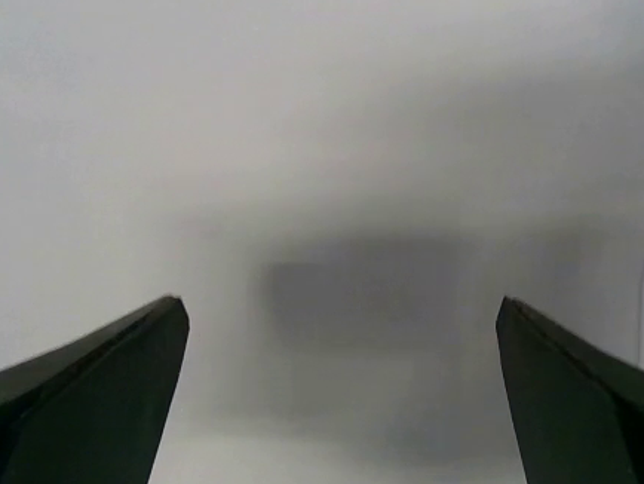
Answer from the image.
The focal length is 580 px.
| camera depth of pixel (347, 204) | 18.4cm |
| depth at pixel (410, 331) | 19.0cm |
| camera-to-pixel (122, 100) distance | 19.0cm |
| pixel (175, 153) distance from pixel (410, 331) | 9.6cm |
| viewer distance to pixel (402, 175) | 17.8cm |
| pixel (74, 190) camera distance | 20.2cm |
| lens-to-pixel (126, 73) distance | 18.8cm |
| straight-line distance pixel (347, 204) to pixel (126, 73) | 8.1cm |
